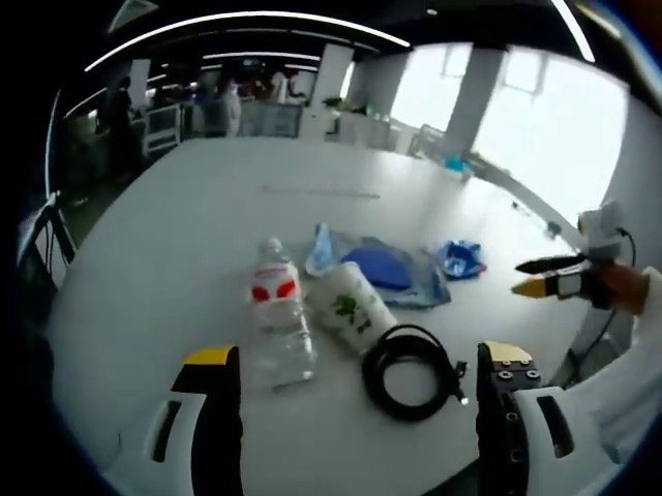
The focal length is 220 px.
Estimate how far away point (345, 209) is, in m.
0.468
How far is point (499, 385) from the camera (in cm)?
6.1
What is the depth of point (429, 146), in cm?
173.8
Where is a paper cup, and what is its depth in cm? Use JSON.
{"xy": [345, 305], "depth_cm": 20.8}
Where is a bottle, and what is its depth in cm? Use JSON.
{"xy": [281, 355], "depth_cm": 18.5}
